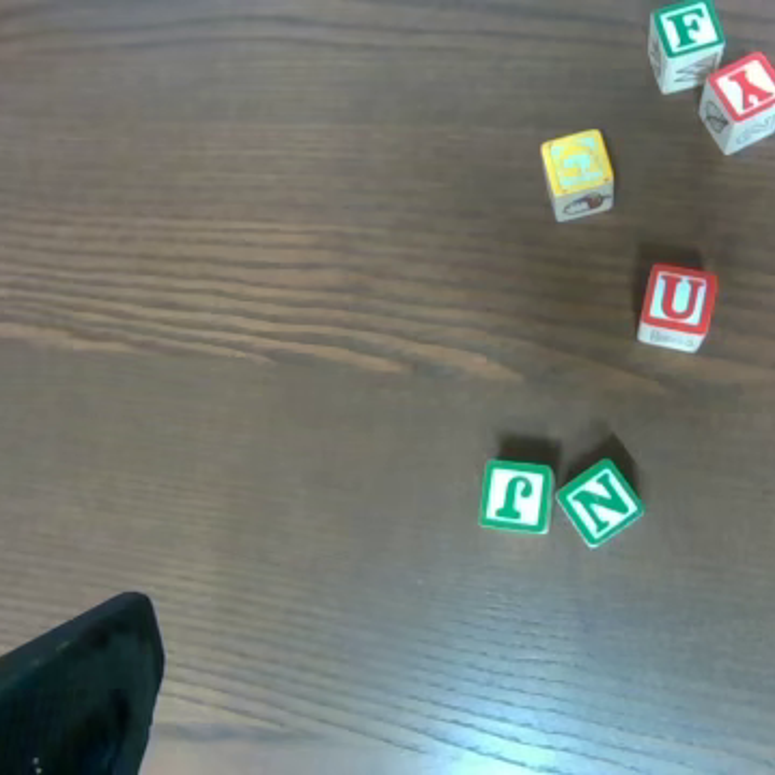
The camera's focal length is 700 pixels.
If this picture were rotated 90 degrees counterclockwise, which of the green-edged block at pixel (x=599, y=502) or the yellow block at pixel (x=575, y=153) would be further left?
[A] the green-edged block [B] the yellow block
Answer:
[B] the yellow block
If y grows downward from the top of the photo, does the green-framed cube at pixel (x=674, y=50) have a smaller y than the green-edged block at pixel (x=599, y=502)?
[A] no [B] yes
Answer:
[B] yes
